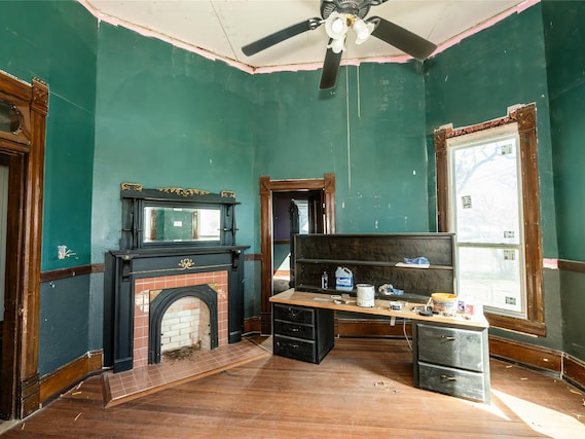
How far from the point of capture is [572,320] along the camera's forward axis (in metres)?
2.64

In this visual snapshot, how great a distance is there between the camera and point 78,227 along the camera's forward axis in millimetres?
2559

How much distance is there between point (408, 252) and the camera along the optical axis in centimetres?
319

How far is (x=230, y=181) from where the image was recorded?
365cm

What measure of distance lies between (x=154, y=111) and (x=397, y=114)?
3.03 meters

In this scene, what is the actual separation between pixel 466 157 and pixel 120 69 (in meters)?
4.04

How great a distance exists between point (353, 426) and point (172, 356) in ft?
6.88

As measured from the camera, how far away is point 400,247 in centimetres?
324

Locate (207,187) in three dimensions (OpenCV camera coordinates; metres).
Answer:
(-1.08, -0.40, 3.45)

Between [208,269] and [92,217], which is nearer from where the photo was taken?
[92,217]

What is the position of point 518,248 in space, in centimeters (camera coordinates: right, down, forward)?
(236, 30, 301)

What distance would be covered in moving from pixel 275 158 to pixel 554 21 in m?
3.14

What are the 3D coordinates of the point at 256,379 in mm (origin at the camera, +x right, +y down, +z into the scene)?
(-354, 1541, 2652)

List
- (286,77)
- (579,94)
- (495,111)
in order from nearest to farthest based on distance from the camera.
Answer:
(579,94)
(495,111)
(286,77)

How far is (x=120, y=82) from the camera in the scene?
291 cm

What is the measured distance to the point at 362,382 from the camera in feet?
8.60

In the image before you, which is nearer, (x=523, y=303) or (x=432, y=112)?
(x=523, y=303)

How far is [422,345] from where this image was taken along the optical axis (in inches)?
99.6

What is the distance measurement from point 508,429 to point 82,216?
3915 mm

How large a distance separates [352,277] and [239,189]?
1.85 m

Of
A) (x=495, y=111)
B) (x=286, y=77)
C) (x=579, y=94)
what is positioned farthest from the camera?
(x=286, y=77)

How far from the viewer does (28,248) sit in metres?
2.09

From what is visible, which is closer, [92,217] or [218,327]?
[92,217]
